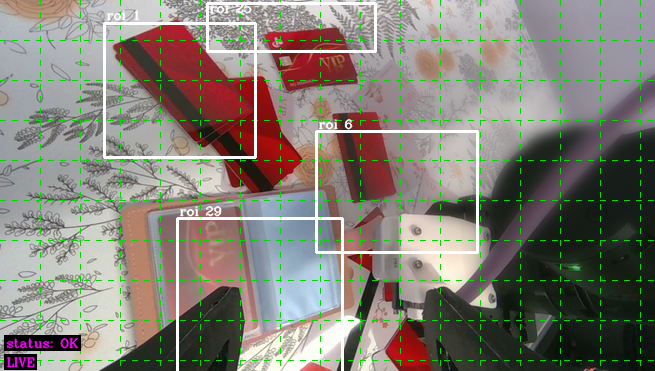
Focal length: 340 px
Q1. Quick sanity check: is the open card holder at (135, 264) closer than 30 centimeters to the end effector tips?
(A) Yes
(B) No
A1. (A) Yes

